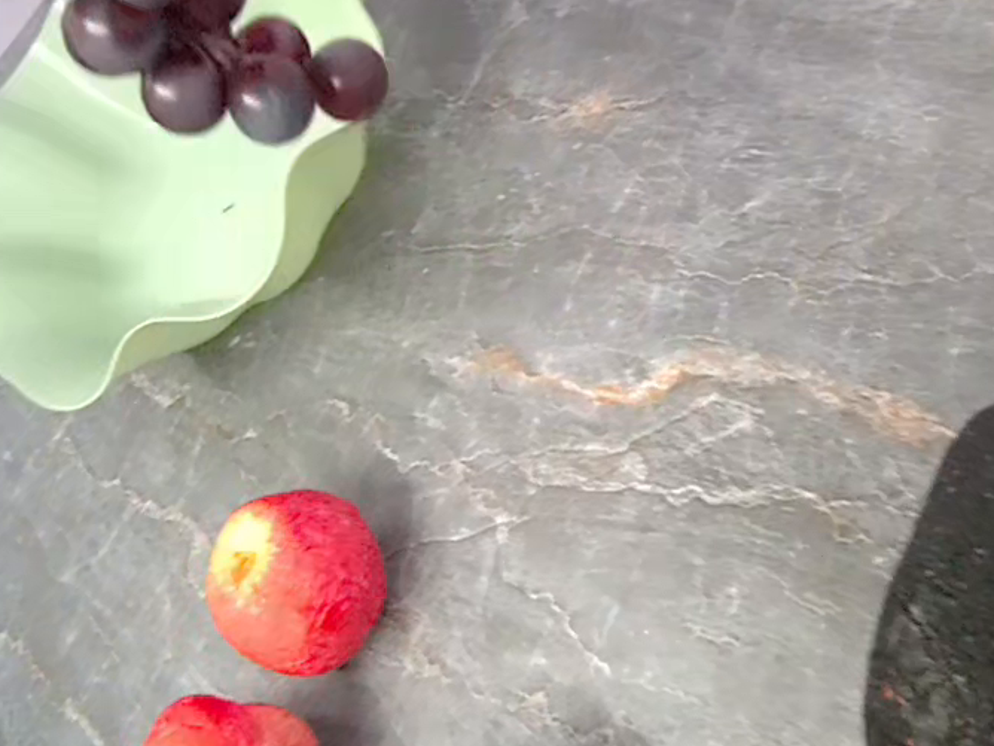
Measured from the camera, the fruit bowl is 46 cm away.
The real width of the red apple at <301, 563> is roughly 5 cm.
